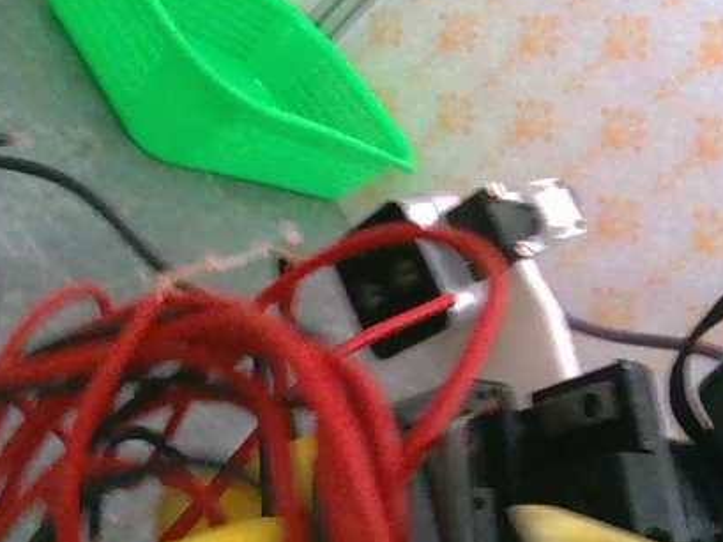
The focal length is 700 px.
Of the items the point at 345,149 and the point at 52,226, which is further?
the point at 345,149

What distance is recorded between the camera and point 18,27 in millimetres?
528

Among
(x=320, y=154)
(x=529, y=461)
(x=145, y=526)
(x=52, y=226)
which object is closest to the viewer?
(x=529, y=461)

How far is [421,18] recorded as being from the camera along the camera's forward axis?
0.821 m

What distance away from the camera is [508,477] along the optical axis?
16.5cm

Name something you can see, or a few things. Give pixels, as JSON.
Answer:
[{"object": "green basket", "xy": [211, 60]}]

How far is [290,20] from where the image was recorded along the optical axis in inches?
31.89

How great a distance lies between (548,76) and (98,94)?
46.0cm

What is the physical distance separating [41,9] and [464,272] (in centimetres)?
51.5

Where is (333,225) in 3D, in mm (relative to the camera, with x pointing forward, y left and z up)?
(736, 29, 48)

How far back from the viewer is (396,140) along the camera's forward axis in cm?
78.3

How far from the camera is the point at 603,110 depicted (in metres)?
0.721

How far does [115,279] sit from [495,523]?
0.317m

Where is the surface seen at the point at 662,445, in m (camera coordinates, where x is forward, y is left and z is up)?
(0.153, -0.068, -0.040)

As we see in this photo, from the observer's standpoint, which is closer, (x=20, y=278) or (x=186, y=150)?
(x=20, y=278)

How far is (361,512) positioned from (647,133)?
2.338 ft

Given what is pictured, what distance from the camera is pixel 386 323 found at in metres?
0.202

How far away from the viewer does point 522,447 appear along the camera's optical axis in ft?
0.561
